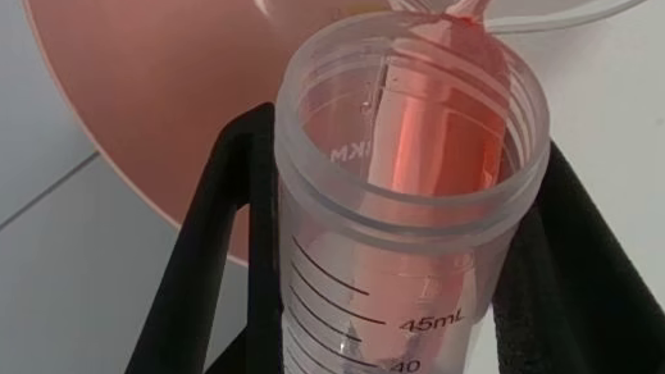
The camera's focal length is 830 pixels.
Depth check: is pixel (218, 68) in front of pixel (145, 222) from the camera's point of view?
Yes
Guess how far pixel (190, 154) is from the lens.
About 29.8 centimeters
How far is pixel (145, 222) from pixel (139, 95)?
About 27.8 centimeters
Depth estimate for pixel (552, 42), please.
About 25.9 centimeters
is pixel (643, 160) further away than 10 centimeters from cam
Yes
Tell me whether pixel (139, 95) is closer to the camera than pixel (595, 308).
No
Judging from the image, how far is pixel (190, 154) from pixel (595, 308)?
About 22.8 centimeters
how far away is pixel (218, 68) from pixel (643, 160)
About 15.0 centimeters
